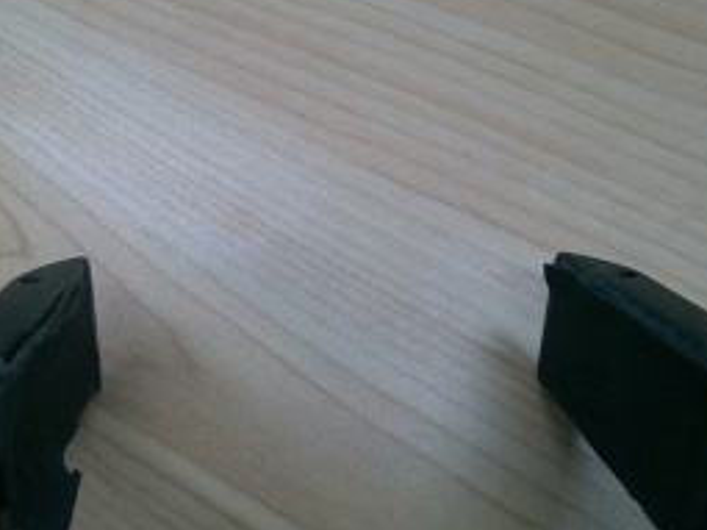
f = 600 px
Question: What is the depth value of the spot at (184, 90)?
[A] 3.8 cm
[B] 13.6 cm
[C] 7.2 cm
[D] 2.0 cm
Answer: B

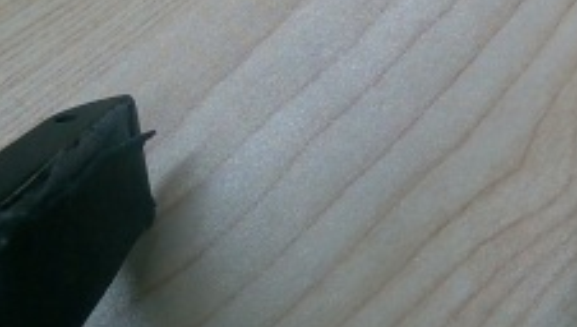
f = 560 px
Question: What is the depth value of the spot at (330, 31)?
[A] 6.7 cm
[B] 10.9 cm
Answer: B

